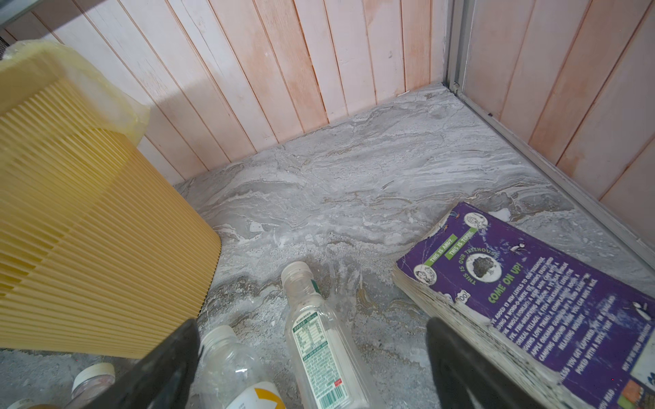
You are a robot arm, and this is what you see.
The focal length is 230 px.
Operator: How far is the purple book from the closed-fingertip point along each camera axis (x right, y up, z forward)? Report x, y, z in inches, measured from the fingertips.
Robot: (8.5, -1.5, 3.8)
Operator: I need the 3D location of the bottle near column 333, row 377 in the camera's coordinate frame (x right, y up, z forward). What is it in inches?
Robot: (0.7, -5.4, 7.4)
